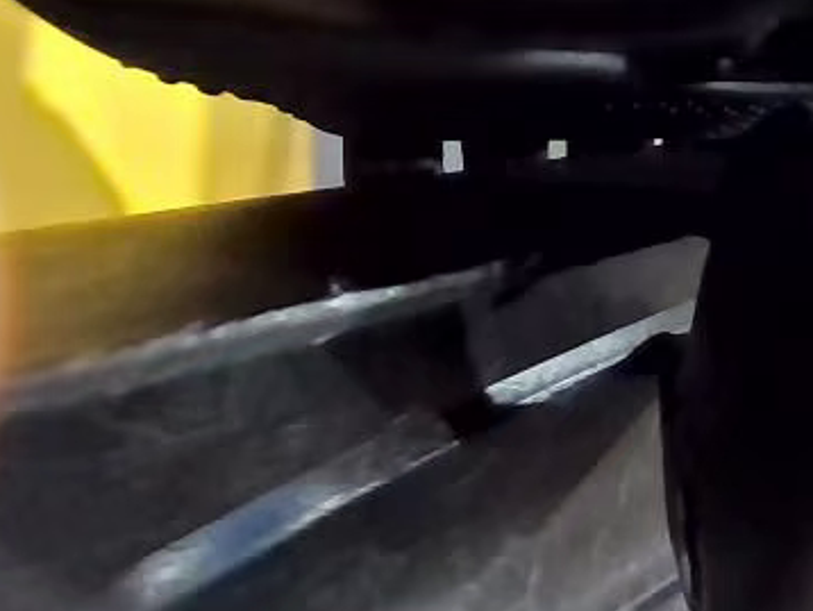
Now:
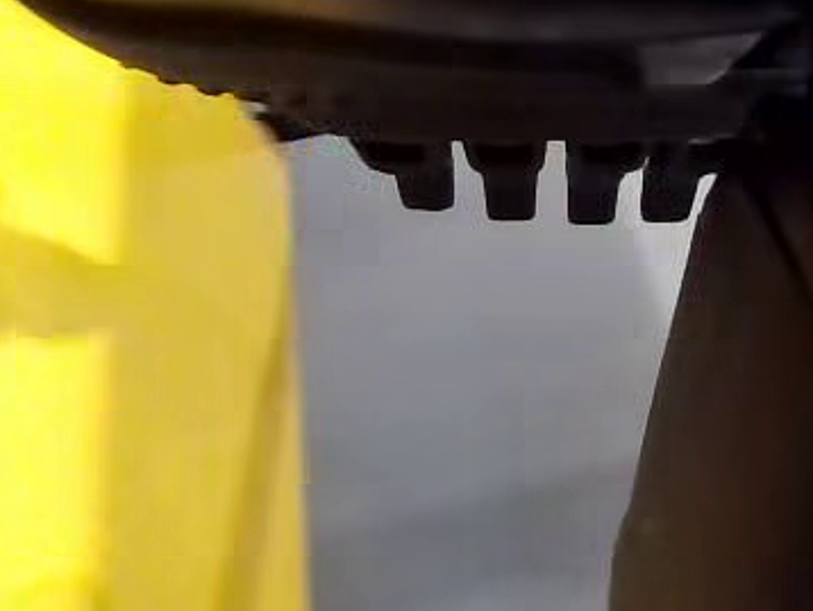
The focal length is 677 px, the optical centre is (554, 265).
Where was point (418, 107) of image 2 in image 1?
on the gripper
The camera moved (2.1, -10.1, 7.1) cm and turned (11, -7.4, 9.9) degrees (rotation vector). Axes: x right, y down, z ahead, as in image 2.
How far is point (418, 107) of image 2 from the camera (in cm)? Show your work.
Same point in image 1: it moves with the camera, so can't triangulate
Estimated depth ≈ 6.7 cm
